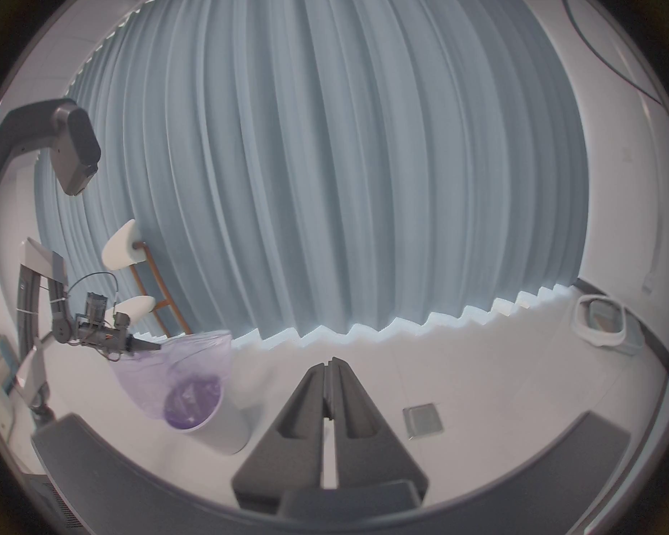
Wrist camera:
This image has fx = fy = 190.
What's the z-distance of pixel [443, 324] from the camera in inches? around 32.9 inches
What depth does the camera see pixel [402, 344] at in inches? around 30.9 inches
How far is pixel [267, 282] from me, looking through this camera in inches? around 34.3 inches
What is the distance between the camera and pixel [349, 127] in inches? around 23.3 inches
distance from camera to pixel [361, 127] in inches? around 22.5 inches
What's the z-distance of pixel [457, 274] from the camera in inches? around 30.0 inches
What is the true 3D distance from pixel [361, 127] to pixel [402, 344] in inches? around 35.4 inches
